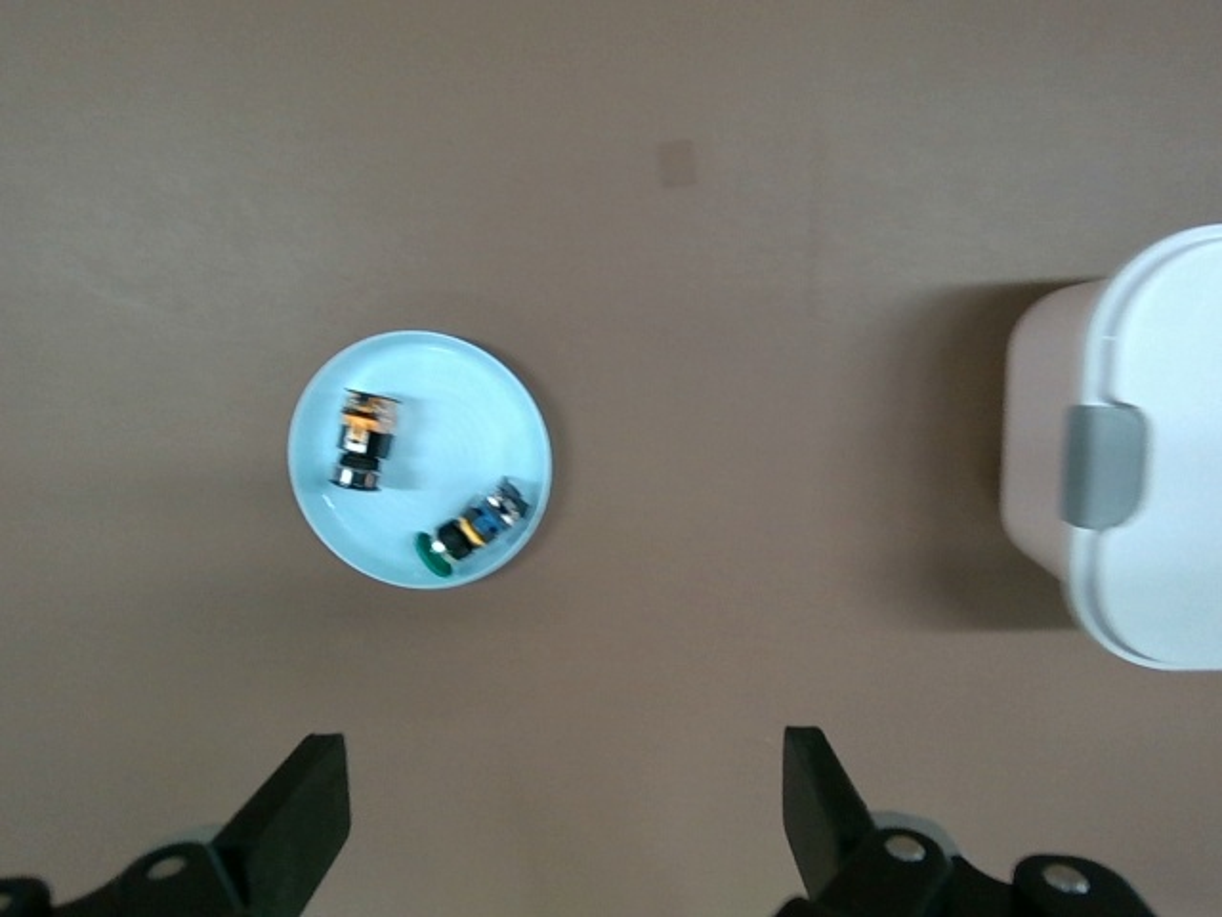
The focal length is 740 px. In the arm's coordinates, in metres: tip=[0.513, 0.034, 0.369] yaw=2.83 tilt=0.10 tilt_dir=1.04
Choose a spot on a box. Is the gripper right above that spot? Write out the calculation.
Box: pixel (1146, 478)
Spot straight below the gripper: (614, 454)
Gap right in the picture ≈ 0.279 m
Gap up in the picture ≈ 0.011 m (as if seen from straight overhead; perspective puts the point's pixel below the landing spot)
Picture right, in the arm's axes = (cos(yaw), sin(yaw)) = (cos(2.83), sin(2.83)) = (-0.952, 0.307)
Picture up, in the arm's axes = (-sin(yaw), cos(yaw)) = (-0.307, -0.952)
Move = gap right × picture right + gap up × picture up = 0.279 × (-0.952, 0.307) + 0.011 × (-0.307, -0.952) = (-0.269, 0.075) m
Goal = tip + move = (0.513, 0.034) + (-0.269, 0.075) = (0.244, 0.109) m
Distance to move = √((-0.269)² + 0.075²) = 0.279 m
Lined up (within 0.02 m)? 0.279 ≥ 0.02, so no
